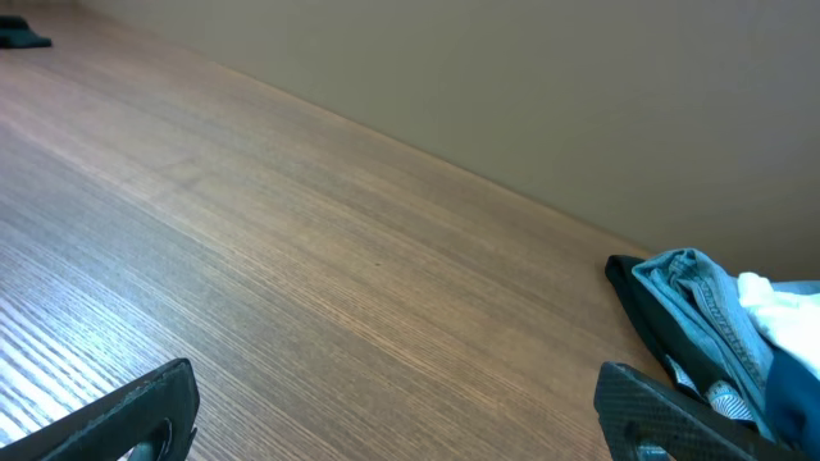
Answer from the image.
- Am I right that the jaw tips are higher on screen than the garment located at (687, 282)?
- no
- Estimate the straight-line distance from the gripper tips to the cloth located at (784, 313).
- 44.3 centimeters
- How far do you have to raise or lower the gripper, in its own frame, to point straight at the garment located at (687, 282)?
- down 14.5 centimeters
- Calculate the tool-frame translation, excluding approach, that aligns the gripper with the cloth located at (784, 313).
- right 34.1 centimeters and down 15.2 centimeters
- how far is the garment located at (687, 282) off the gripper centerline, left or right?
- right 27.5 centimeters
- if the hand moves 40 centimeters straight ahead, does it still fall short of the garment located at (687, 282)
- no
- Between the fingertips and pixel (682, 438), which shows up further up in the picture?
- the fingertips
